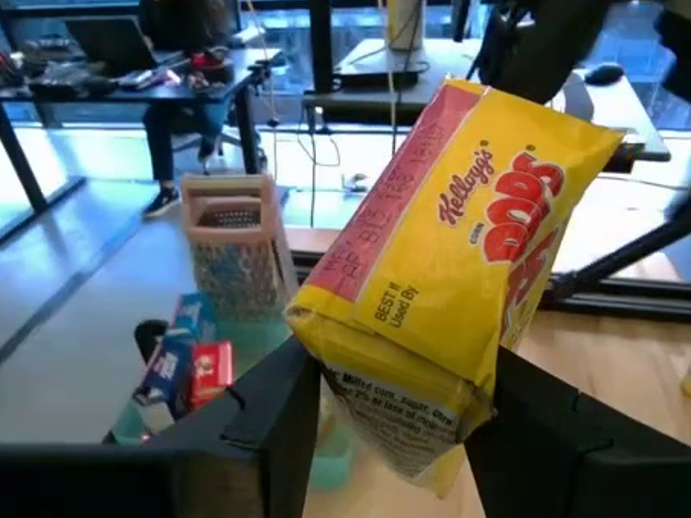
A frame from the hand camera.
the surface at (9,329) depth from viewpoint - 2.030 m
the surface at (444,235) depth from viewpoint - 0.087 m
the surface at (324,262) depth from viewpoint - 0.092 m
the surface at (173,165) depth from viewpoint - 2.960 m
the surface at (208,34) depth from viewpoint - 2.265 m
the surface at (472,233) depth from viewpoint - 0.087 m
